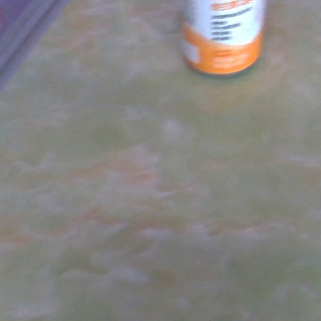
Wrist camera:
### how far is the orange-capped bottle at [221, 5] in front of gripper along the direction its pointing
About 16.4 centimeters

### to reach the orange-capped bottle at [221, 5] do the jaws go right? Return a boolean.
True

